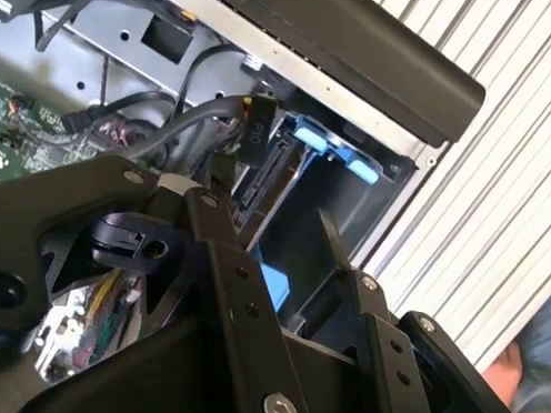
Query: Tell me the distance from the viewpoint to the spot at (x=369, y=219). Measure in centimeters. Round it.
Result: 24 centimeters.
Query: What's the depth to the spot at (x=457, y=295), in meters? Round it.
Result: 0.44 meters.
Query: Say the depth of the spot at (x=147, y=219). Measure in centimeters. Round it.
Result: 10 centimeters.
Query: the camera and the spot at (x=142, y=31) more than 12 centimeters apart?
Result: Yes.
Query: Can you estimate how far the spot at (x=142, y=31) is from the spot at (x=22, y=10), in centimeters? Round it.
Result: 6 centimeters.
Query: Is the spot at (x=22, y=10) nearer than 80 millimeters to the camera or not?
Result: No.
